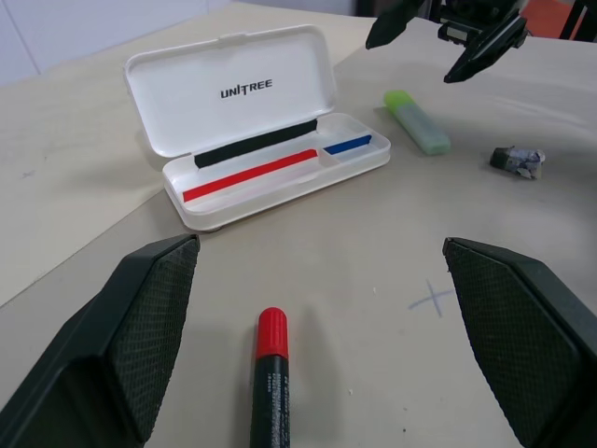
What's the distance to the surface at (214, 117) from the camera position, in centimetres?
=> Around 30.3cm.
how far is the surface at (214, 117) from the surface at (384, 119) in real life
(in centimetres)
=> Around 17.2cm.
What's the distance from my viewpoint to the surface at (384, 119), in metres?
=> Around 0.371m.
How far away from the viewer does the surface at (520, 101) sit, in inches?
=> Around 15.7in.
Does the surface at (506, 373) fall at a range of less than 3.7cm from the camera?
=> No.
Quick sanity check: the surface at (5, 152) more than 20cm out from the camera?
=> Yes.
